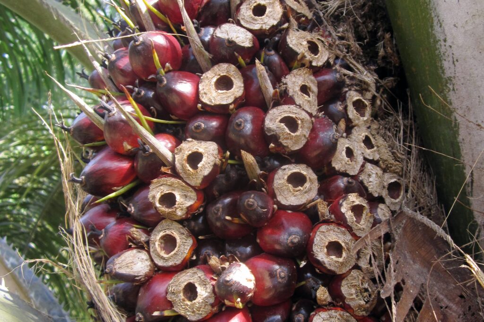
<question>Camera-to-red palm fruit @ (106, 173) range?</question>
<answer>~41.6 cm</answer>
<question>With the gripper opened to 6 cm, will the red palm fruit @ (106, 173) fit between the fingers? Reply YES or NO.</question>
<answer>YES</answer>
